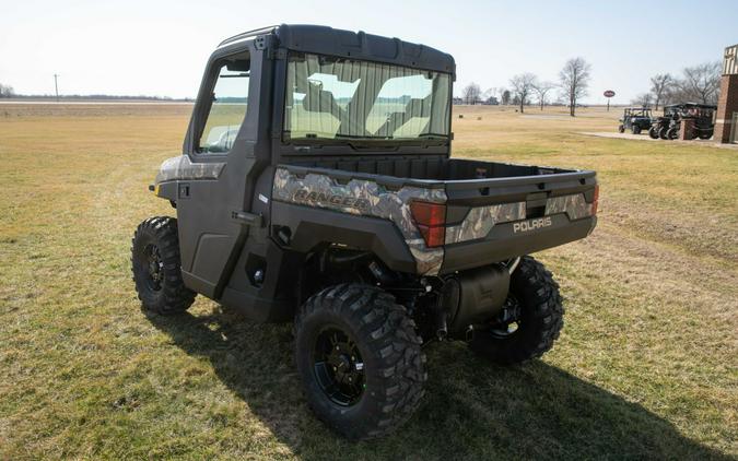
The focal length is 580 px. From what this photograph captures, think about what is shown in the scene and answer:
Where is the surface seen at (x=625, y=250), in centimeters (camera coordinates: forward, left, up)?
(825, -368, -29)

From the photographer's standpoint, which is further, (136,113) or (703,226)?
(136,113)

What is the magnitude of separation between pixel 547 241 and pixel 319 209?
1.42 m

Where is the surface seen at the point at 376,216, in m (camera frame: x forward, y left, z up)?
(3.12, -0.04, 0.07)

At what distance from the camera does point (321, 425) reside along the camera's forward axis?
359 cm

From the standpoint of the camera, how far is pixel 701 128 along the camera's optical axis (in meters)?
29.3

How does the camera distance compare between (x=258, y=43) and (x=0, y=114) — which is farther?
(x=0, y=114)

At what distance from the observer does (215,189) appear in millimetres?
4234

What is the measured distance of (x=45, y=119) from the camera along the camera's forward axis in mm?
50406

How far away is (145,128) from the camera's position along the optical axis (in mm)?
40875

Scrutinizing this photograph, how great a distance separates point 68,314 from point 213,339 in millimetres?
1596

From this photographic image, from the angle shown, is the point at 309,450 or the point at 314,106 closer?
the point at 309,450

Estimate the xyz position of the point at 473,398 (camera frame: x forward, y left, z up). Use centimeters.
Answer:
(397, -72, -116)

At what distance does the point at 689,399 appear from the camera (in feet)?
13.2

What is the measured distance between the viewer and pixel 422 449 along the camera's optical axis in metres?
3.36

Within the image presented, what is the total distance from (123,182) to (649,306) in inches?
492

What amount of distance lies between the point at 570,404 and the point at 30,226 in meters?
8.61

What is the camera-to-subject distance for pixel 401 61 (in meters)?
4.31

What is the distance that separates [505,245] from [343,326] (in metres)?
1.03

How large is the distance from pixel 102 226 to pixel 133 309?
4364 millimetres

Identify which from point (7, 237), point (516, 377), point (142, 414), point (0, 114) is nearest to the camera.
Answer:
point (142, 414)

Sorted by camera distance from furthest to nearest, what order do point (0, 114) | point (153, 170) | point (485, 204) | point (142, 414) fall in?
point (0, 114), point (153, 170), point (142, 414), point (485, 204)

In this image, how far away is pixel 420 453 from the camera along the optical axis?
131 inches
